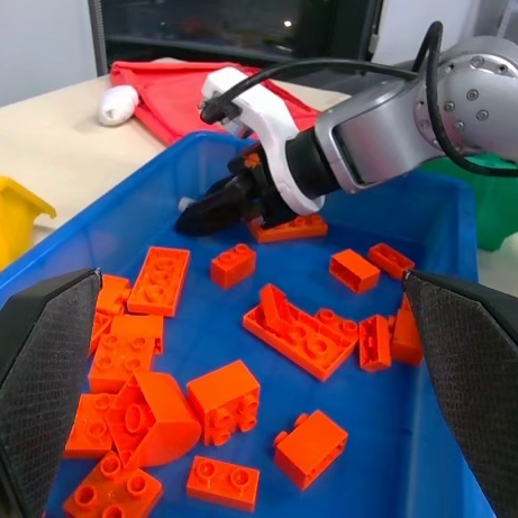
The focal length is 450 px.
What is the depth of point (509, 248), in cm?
36.3
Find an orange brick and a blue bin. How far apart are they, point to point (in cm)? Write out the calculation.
Orange brick: pixel (216, 481), depth ≈ 19.2 cm
Blue bin: pixel (400, 466), depth ≈ 20.7 cm
Offset across the image ≈ 8.7 cm
Depth offset = 20.7 - 19.2 = 1.5 cm
Total distance = √(offset across the image² + depth offset²) = √(8.7² + 1.5²) = 8.8 cm
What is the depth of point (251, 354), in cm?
26.0
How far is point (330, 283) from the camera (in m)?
0.312
